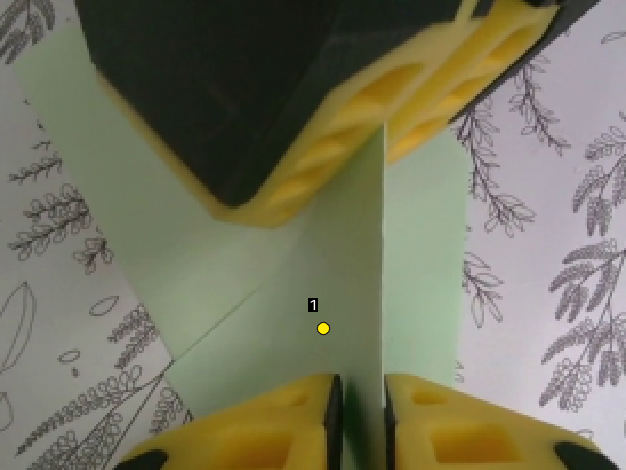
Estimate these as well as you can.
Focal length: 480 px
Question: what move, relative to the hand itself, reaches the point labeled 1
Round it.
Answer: Left 0.01 m, up 0.00 m and forward 0.02 m

